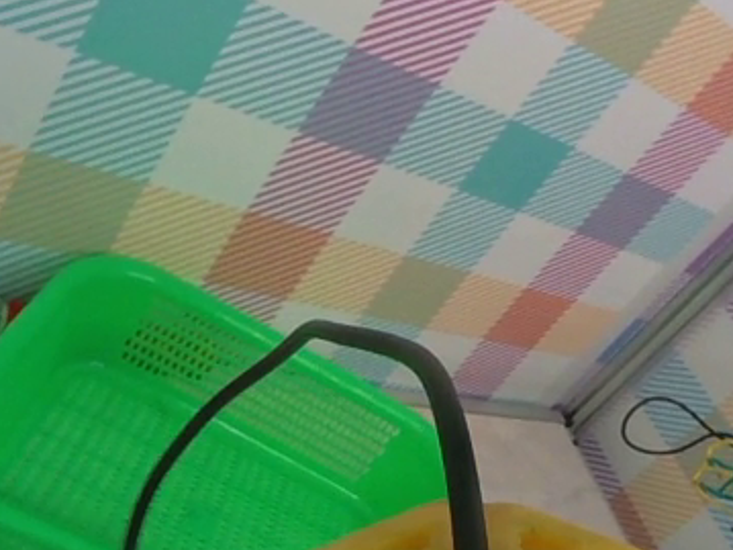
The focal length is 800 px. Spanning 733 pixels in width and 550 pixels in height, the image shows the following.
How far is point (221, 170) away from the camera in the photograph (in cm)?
66.5

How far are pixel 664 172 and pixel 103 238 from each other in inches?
21.97

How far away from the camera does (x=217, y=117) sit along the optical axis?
2.060 feet

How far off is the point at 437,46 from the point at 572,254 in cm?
34.2

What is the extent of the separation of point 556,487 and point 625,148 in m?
0.417

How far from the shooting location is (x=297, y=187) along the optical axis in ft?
2.292

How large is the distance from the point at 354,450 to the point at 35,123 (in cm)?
38.0

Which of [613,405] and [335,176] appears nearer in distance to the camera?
[335,176]

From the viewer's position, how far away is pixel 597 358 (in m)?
1.058

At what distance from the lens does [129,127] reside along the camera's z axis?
0.613 meters

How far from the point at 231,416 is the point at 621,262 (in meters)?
0.477

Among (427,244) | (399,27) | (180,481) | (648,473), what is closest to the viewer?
(399,27)

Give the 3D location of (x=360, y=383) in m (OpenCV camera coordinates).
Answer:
(-0.003, 0.096, 0.729)

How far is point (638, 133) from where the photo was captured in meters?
0.775

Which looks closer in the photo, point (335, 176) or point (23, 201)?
point (23, 201)

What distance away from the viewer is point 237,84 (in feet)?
2.007

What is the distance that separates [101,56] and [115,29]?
0.023 meters

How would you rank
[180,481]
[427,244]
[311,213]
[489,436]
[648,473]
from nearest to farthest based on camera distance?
1. [180,481]
2. [311,213]
3. [427,244]
4. [489,436]
5. [648,473]

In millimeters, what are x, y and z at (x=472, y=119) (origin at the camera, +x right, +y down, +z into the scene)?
(95, -138, 701)

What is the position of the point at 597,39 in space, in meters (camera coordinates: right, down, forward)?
(0.202, -0.206, 0.676)

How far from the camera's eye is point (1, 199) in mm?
626

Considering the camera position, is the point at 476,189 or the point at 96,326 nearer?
the point at 96,326

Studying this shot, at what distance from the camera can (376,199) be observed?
0.735 m
